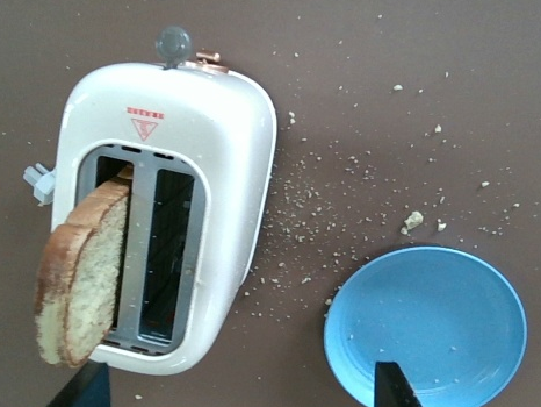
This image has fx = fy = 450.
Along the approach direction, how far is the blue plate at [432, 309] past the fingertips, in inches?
roughly 11.4 in

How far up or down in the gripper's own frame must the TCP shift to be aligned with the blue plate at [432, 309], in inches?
2.9 in down

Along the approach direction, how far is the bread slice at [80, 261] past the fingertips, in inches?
roughly 3.4 in

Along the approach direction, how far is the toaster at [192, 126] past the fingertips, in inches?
roughly 4.8 in

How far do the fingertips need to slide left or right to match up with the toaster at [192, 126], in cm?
3.9 cm left

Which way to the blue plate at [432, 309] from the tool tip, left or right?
right

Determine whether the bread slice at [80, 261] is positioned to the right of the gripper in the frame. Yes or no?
no

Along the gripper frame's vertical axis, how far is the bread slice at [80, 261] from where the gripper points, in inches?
0.9 in up

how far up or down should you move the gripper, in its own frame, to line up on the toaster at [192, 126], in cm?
9.8 cm up

